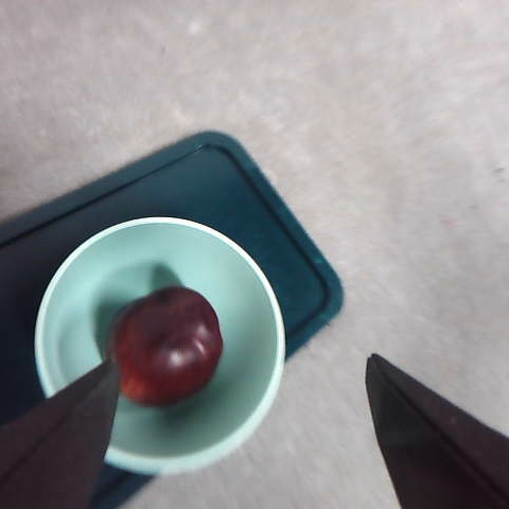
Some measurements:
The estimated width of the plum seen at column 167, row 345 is 5.3 cm.
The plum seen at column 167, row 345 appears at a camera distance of 23.0 cm.
